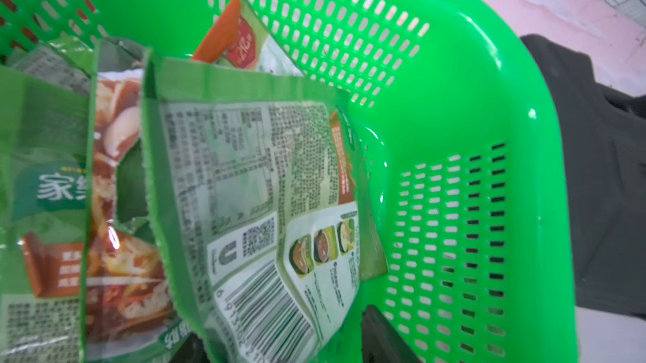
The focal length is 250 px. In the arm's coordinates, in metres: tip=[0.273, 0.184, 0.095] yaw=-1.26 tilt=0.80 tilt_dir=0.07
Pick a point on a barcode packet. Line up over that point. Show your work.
Barcode packet: at (254, 230)
Spot straight below the gripper: (290, 318)
Offset right in the picture ≈ -0.016 m
Offset up in the picture ≈ 0.030 m
Picture right, in the arm's axes = (cos(yaw), sin(yaw)) = (cos(-1.26), sin(-1.26)) = (0.306, -0.952)
Picture up, in the arm's axes = (-sin(yaw), cos(yaw)) = (0.952, 0.306)
Move = offset right × picture right + offset up × picture up = -0.016 × (0.306, -0.952) + 0.030 × (0.952, 0.306) = (0.024, 0.024) m
Goal = tip + move = (0.273, 0.184) + (0.024, 0.024) = (0.297, 0.208) m
Distance to move = √(0.024² + 0.024²) = 0.034 m
Lined up before the move (within 0.02 m)? 0.034 ≥ 0.02, so no
